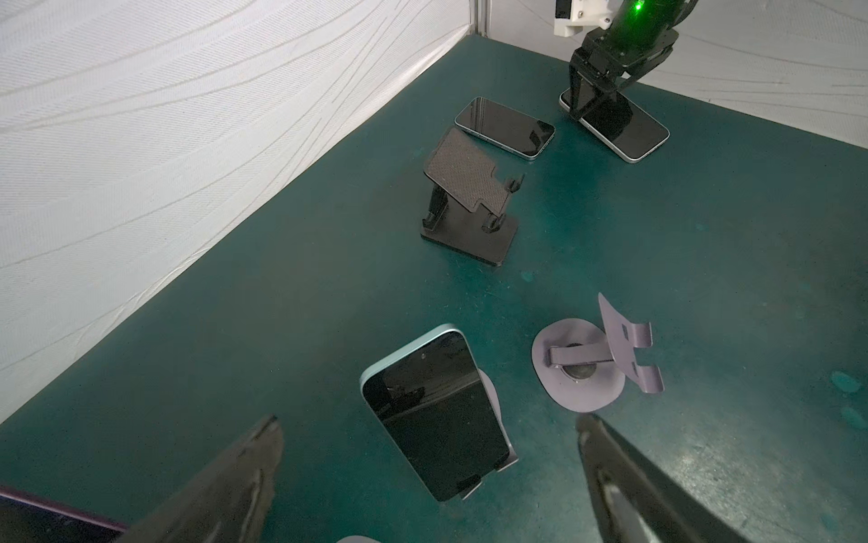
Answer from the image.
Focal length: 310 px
[request] Measuring x from the photo's centre, increasing to the left, is the small purple phone stand at x=583, y=359's horizontal error negative or positive?
[reply] negative
[request] To push the small purple phone stand at x=583, y=359 off the farther of the photo's left and right edges, which side of it do I poke, left or right?
[reply] right
[request] In a camera coordinate system whose z axis points into the scene, would the silver phone at x=486, y=119 sit at a lower z than the dark phone at x=426, y=397?
[reply] no
